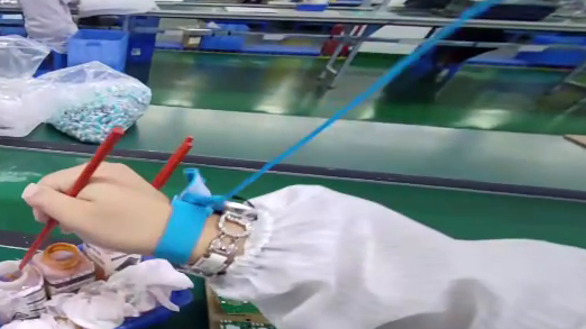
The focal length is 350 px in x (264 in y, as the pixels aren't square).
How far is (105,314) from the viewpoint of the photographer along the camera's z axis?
0.262m

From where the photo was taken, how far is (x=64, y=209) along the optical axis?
17.6 cm

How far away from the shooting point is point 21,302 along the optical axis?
9.50 inches

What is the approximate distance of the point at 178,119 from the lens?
3.141 meters

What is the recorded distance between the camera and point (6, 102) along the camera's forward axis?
0.648m

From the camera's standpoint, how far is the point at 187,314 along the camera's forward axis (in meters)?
0.388

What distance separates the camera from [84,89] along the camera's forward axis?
70.1cm

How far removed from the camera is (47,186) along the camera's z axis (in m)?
0.188

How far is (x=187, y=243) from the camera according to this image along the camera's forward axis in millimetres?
195

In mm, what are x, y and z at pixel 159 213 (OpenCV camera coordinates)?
(-61, 32, 197)

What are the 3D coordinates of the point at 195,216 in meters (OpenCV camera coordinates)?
(-0.043, 0.035, 0.203)
